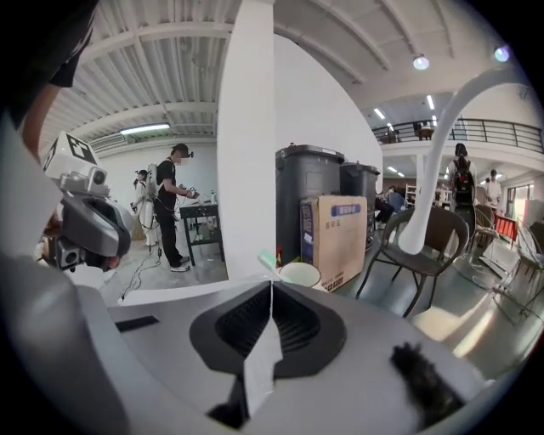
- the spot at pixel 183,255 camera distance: 1.9 metres
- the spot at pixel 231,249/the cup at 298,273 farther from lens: the spot at pixel 231,249
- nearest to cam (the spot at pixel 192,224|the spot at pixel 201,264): the spot at pixel 201,264
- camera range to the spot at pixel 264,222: 0.6 metres
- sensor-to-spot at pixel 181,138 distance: 2.8 metres
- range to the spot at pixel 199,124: 2.6 metres
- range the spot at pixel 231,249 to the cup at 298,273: 0.4 metres
